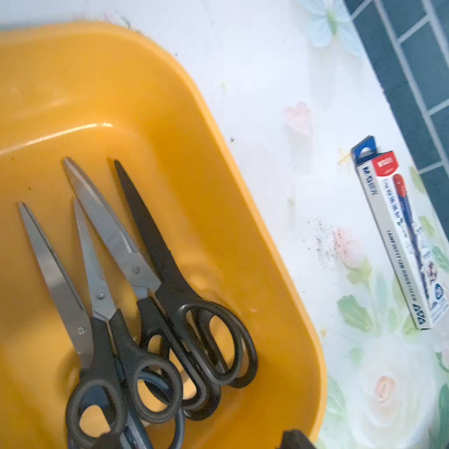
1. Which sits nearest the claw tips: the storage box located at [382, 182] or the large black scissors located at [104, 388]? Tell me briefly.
Closer one's the large black scissors.
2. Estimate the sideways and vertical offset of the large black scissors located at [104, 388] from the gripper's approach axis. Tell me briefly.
The gripper should go 5.1 cm left and 4.0 cm down.
